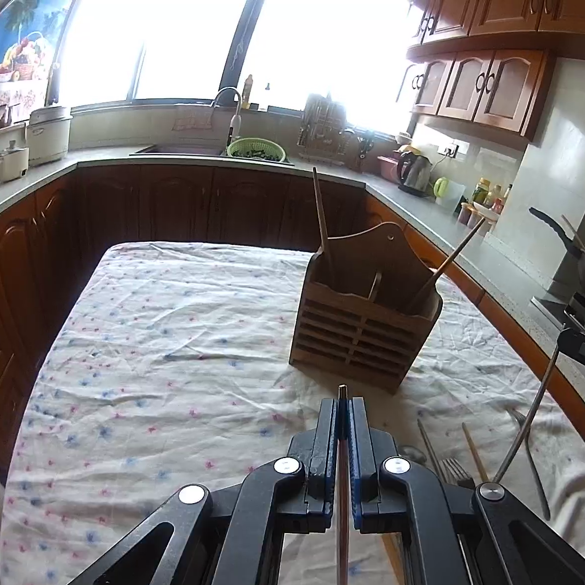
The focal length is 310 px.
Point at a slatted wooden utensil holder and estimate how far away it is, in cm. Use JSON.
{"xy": [354, 323], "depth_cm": 33.1}
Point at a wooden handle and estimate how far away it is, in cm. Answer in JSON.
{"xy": [432, 280], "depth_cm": 35.1}
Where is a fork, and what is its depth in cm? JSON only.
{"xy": [454, 470], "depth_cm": 30.5}
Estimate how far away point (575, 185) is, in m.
0.684
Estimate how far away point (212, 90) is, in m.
1.401
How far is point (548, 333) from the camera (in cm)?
55.3
